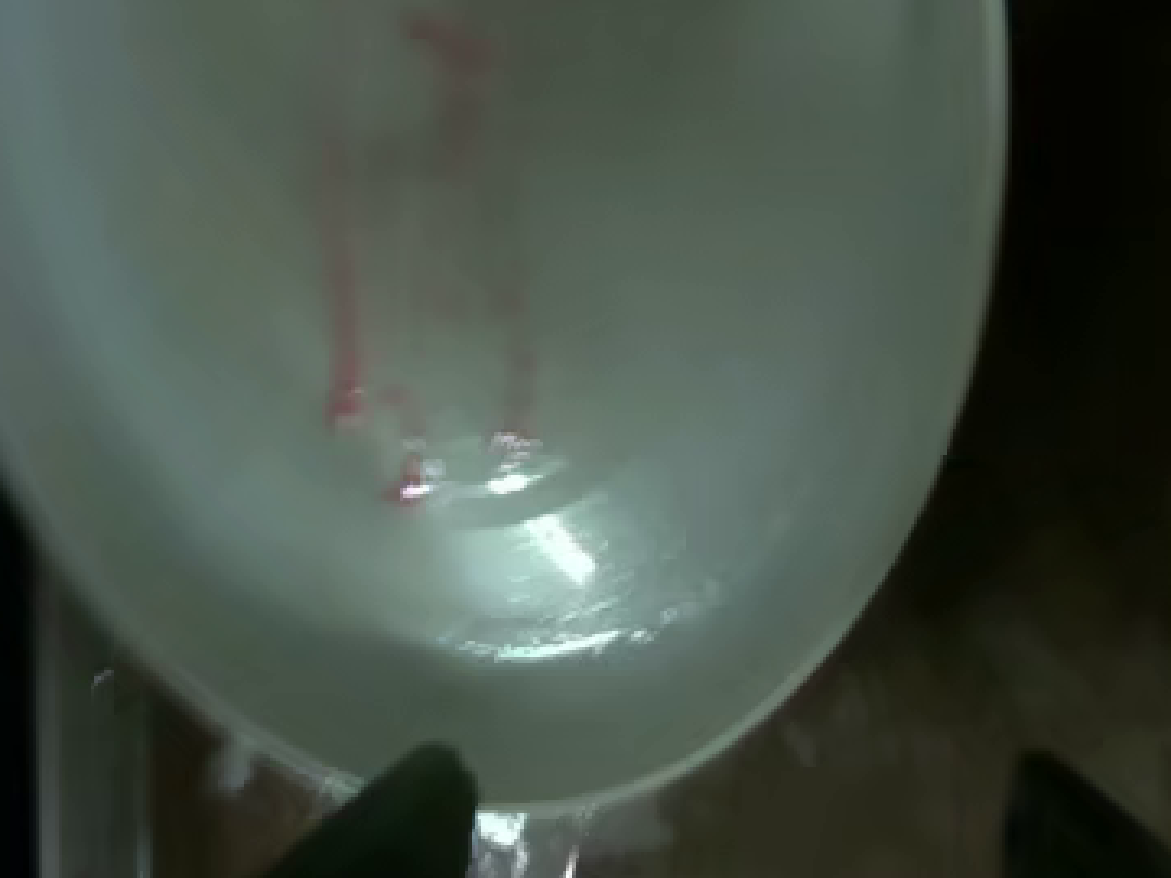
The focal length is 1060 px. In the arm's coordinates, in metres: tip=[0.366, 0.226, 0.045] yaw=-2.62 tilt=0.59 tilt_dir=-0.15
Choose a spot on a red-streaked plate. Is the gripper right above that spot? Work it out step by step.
Red-streaked plate: pixel (417, 219)
Going straight down, the gripper lands at: (910, 647)
Offset right in the picture ≈ -0.084 m
Offset up in the picture ≈ 0.061 m
Picture right, in the arm's axes = (cos(yaw), sin(yaw)) = (cos(-2.62), sin(-2.62)) = (-0.867, -0.498)
Picture up, in the arm's axes = (-sin(yaw), cos(yaw)) = (0.498, -0.867)
Move = offset right · picture right + offset up · picture up = -0.084 · (-0.867, -0.498) + 0.061 · (0.498, -0.867) = (0.103, -0.011) m
New position = tip + move = (0.366, 0.226) + (0.103, -0.011) = (0.469, 0.215) m
Distance to move = √(0.103² + (-0.011)²) = 0.104 m
Lined up (within 0.02 m)? 0.104 ≥ 0.02, so no
